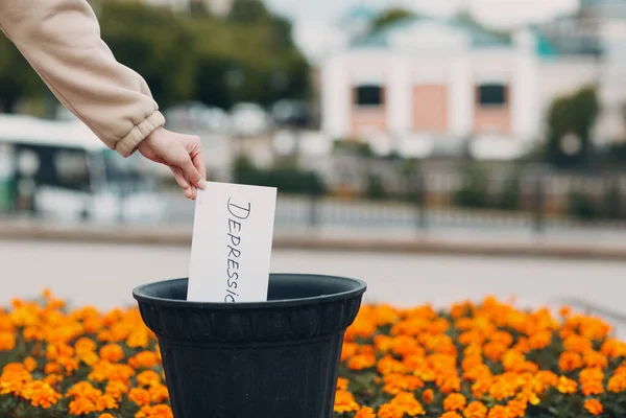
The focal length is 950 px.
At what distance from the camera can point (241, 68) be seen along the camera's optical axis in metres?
58.1

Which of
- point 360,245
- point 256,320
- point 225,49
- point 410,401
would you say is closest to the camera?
point 256,320

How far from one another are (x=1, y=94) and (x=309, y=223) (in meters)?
26.1

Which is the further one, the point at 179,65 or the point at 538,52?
the point at 538,52

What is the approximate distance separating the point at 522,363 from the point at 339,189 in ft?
42.5

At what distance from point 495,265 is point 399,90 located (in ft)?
147

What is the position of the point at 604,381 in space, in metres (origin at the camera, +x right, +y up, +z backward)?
(1.19, -0.70, -3.87)

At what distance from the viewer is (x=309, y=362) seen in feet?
8.37

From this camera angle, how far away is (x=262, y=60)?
61.1 m

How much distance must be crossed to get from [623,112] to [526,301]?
51137mm

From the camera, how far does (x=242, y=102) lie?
198 feet

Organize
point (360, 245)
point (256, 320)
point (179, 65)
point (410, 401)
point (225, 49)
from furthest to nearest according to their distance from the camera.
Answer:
point (225, 49), point (179, 65), point (360, 245), point (410, 401), point (256, 320)

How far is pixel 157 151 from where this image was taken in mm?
2514

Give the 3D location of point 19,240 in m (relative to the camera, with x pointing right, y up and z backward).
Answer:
(-4.85, -0.53, -15.74)

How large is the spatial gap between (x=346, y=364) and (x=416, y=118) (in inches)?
2082

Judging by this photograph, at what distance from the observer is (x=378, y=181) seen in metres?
17.0

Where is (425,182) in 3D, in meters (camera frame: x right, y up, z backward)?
(1.81, 0.43, -15.41)

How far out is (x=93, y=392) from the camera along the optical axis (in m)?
3.30

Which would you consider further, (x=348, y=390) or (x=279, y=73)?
(x=279, y=73)

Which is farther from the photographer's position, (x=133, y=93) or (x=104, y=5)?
(x=104, y=5)

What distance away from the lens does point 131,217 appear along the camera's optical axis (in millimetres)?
18156

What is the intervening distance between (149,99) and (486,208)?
14025 millimetres

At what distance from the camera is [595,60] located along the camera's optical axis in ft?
196
